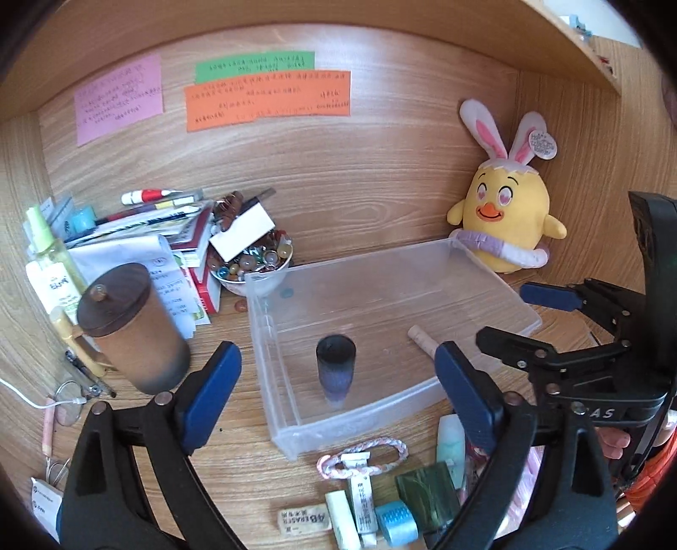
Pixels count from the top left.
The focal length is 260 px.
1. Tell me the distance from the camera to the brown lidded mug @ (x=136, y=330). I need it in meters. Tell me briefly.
Approximately 0.162 metres.
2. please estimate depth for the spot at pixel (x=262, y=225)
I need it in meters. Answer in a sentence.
Its depth is about 0.281 metres.
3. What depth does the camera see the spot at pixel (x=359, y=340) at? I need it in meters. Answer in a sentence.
It's roughly 0.280 metres from the lens.
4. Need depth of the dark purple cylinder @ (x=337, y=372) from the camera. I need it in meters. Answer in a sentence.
I'd estimate 0.158 metres.
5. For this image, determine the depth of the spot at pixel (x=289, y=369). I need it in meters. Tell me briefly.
Estimated at 0.249 metres.
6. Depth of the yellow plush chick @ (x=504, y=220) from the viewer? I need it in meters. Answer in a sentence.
It's about 0.308 metres away.
